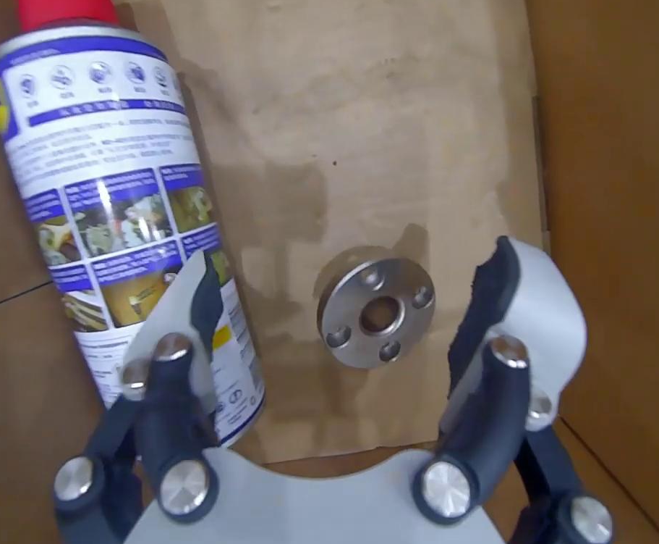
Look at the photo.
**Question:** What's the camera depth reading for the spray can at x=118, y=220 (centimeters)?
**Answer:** 11.0 centimetres.

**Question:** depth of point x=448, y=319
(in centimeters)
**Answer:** 18.4 centimetres.

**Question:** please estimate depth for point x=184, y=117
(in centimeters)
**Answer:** 13.2 centimetres.

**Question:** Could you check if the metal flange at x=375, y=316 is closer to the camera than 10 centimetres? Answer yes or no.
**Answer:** No.

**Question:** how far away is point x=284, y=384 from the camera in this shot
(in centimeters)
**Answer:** 19.6 centimetres.

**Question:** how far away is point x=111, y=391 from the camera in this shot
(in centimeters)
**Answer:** 12.8 centimetres.

